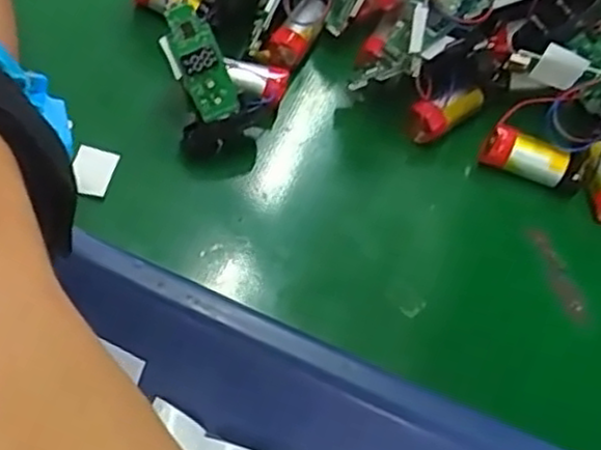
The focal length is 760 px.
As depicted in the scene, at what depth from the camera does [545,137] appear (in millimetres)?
298

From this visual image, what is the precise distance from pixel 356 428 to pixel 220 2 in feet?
0.541

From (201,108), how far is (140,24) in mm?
77

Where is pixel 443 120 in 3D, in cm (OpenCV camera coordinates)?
(5.4, -4.0, 29.9)

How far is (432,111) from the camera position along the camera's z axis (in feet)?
0.974

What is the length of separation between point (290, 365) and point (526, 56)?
0.146 metres

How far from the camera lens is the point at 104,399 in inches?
4.73

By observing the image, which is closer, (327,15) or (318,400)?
(318,400)

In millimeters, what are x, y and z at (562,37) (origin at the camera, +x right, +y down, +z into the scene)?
(93, -68, 286)

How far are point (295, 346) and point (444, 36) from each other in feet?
0.461

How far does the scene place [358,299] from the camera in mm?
275

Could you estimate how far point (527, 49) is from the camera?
0.287 metres

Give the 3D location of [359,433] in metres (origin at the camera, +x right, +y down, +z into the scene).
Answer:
(0.017, 0.061, 0.229)

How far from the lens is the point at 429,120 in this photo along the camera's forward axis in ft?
0.979

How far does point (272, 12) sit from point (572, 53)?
109mm

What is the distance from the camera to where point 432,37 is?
0.294 m

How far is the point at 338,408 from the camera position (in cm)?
22.7

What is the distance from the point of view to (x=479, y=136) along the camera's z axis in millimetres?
328

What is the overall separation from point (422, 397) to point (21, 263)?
131 mm
